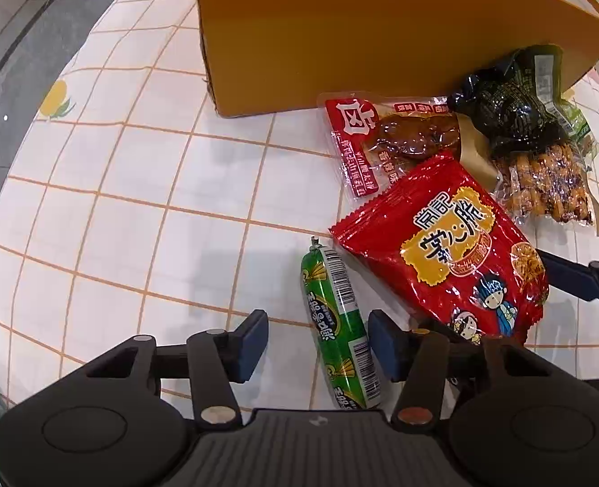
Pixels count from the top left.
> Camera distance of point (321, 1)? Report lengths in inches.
I'd estimate 4.6 in.
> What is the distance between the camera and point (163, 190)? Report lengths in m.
About 0.179 m.
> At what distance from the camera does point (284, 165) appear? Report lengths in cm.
Its depth is about 18.9 cm.
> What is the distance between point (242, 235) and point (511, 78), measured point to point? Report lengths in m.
Approximately 0.195 m.
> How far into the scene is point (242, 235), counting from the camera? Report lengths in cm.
Maybe 17.7 cm.
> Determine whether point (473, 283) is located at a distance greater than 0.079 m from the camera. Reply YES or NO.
YES
